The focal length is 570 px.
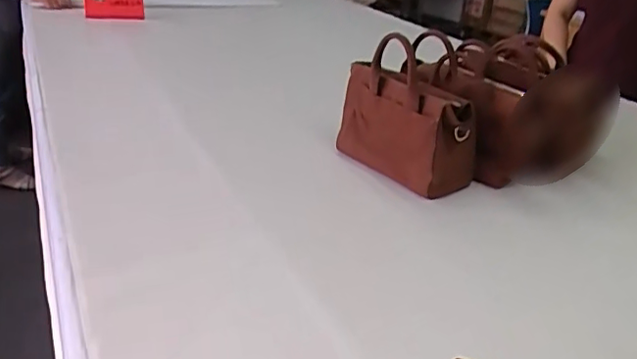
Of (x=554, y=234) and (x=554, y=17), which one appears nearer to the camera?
(x=554, y=234)

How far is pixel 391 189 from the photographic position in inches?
42.07

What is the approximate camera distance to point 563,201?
41.79 inches

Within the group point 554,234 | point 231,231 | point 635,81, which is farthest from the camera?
point 635,81

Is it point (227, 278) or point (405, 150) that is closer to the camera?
point (405, 150)

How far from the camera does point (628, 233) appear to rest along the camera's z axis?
3.327 feet

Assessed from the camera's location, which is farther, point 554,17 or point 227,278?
point 554,17

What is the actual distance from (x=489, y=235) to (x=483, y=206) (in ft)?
0.183

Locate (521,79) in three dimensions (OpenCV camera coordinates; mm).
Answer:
(383, -187, 1072)

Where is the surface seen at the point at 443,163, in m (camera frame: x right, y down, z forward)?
(0.210, -0.027, 0.957)

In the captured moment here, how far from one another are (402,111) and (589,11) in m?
1.355

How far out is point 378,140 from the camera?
3.550 ft

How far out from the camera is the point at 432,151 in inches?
37.55

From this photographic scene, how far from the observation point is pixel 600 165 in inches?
43.40

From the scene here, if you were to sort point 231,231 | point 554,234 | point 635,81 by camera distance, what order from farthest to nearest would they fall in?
point 635,81
point 231,231
point 554,234

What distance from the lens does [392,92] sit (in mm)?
1046

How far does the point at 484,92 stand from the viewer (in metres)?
1.044

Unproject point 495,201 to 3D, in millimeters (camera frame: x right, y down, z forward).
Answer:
(325, 41, 1047)

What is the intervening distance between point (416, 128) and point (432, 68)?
20.0 cm

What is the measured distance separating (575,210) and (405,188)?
32.0cm

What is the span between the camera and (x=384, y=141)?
107.4 centimetres

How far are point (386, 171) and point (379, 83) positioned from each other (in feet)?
0.547

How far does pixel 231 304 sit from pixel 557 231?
0.669m
